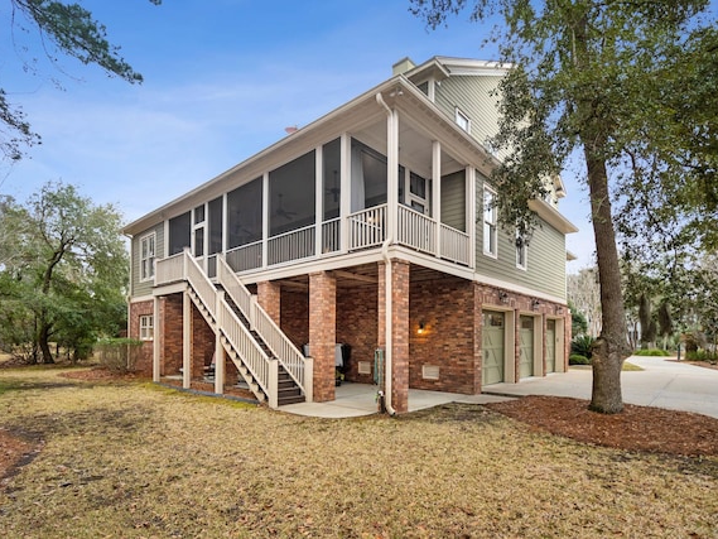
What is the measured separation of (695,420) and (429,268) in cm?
542

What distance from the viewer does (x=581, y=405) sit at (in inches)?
326

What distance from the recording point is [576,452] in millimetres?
5636

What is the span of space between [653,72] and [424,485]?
6.15 metres

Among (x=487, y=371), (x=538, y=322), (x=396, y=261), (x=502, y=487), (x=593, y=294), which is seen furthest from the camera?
(x=593, y=294)

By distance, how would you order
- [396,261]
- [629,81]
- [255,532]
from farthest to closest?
[396,261], [629,81], [255,532]

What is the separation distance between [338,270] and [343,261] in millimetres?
638

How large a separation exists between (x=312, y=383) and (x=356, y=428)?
8.38 feet

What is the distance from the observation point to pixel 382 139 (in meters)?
9.64

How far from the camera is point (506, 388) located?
1140 centimetres

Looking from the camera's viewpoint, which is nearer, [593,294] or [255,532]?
[255,532]

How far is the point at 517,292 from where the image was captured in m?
13.0

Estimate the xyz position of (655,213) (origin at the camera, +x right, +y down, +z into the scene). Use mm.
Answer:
(5366, -1005, 7480)

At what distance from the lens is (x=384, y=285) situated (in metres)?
8.03

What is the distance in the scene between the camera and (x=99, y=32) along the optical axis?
494 cm

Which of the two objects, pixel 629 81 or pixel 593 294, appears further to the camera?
pixel 593 294

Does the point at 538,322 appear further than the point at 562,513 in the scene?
Yes

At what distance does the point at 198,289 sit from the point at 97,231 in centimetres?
1302

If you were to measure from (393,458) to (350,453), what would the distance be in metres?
0.58

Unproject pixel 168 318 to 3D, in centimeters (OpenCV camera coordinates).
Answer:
(-636, 164, 1369)

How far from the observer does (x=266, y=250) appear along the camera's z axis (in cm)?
1107

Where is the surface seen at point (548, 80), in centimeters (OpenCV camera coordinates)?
(303, -303, 661)

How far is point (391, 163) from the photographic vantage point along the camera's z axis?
8.14 metres
